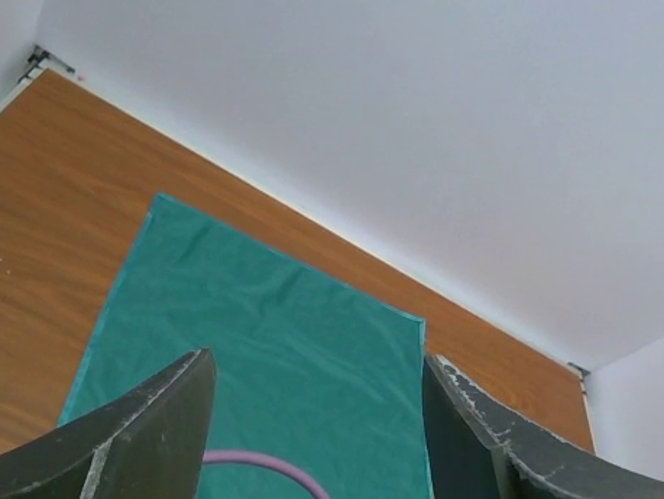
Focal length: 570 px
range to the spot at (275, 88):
81.8 cm.
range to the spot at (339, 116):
83.6 cm.
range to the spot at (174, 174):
82.0 cm.
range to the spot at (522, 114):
80.0 cm.
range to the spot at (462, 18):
71.8 cm.
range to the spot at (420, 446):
78.2 cm.
